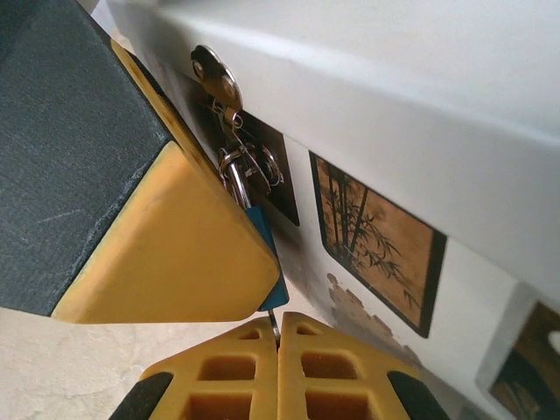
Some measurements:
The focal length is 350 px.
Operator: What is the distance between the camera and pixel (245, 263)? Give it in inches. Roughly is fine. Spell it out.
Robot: three inches
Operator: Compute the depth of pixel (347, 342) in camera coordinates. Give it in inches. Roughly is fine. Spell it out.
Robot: three inches
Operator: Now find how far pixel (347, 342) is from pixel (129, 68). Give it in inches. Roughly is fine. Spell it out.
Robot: three inches
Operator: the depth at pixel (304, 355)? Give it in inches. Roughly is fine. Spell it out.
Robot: three inches
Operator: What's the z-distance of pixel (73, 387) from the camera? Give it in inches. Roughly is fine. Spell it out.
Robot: nine inches
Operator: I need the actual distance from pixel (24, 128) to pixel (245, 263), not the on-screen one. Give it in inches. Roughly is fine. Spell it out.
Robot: two inches
